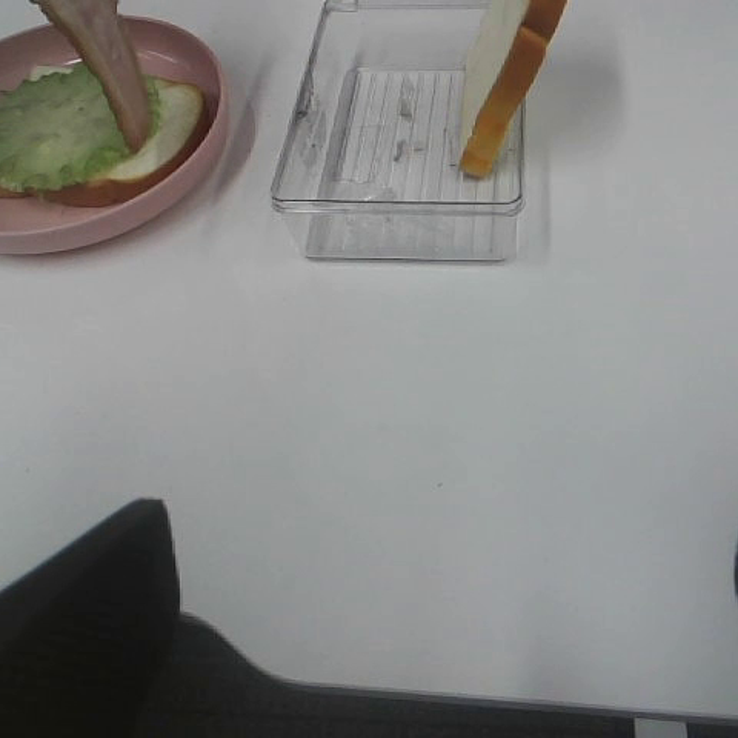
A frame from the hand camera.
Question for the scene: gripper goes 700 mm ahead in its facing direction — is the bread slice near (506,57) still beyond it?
no
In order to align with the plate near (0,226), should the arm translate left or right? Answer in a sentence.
The plate near (0,226) lies to the gripper's left.
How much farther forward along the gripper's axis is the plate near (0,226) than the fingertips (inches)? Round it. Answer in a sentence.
Looking down the gripper's axis, the fingertips are behind the plate near (0,226) by 14 in.
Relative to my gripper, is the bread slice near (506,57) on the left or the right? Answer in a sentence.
The bread slice near (506,57) is positioned to the gripper's right.
